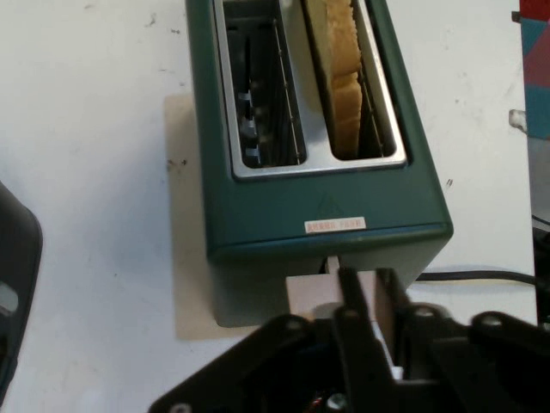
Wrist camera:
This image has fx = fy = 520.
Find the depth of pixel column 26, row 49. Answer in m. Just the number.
0.490

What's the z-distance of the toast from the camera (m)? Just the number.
0.261

